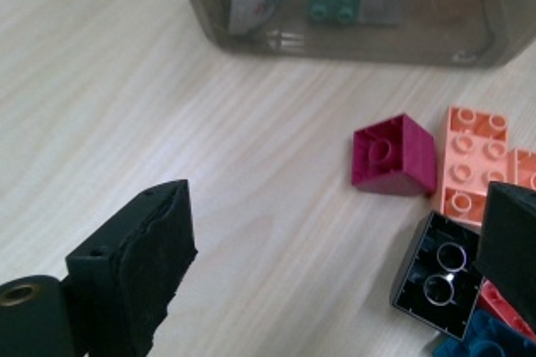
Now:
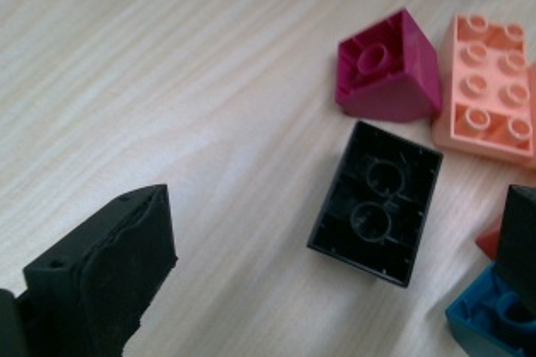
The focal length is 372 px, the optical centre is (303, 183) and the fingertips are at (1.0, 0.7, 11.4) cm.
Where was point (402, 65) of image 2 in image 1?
[401, 163]
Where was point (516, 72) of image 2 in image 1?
[496, 158]
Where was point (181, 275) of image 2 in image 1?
[239, 322]
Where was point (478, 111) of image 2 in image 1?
[462, 197]
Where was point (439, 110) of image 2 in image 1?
[433, 190]
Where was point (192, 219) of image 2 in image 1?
[244, 278]
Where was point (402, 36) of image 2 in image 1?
[402, 137]
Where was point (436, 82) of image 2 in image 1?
[431, 167]
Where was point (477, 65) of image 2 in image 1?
[464, 154]
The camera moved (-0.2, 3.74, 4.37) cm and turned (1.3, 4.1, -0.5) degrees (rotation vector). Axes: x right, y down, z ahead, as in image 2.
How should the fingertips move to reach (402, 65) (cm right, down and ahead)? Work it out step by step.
Same point in image 1: (401, 163)
Lens distortion: small
With the camera's turn undone = (401, 163) rotated by (-1.3, -4.1, 0.5) degrees = (373, 172)
Parallax in y = 172 − 65 = 107 px
Pixels from centre = 172 − 183 = -11 px
Depth = (focal length × move down − pixels from centre × move ahead) ÷ parallax = (372 × 3.74 − (-11) × 4.37) ÷ 107 = (1391.28 − (-48.07)) ÷ 107 = 1439.35 ÷ 107 = 13.5 cm
Right of the camera = (x − centre x) × depth ÷ focal length = (402 − 303) × 13.5 ÷ 372 = 3.6 cm
Down from the camera = (y − centre y) × depth ÷ focal length = (65 − 183) × 13.5 ÷ 372 = -4.3 cm
From the fingertips = (right, down, depth) − fingertips = (3.6, -4.3, 13.5) − (1.0, 0.7, 11.4) = (2.6, -5.0, 2.1) cm
Between the fingers? no
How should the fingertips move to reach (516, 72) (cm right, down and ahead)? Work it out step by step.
Same point in image 1: (496, 158)
Lens distortion: small
With the camera's turn undone = (496, 158) rotated by (-1.3, -4.1, 0.5) degrees = (463, 169)
Parallax in y = 169 − 72 = 97 px
Pixels from centre = 169 − 183 = -14 px
Depth = (focal length × move down − pixels from centre × move ahead) ÷ parallax = (372 × 3.74 − (-14) × 4.37) ÷ 97 = (1391.28 − (-61.18)) ÷ 97 = 1452.46 ÷ 97 = 15.0 cm
Right of the camera = (x − centre x) × depth ÷ focal length = (516 − 303) × 15.0 ÷ 372 = 8.6 cm
Down from the camera = (y − centre y) × depth ÷ focal length = (72 − 183) × 15.0 ÷ 372 = -4.5 cm
From the fingertips = (right, down, depth) − fingertips = (8.6, -4.5, 15.0) − (1.0, 0.7, 11.4) = (7.6, -5.2, 3.6) cm
Between the fingers? no
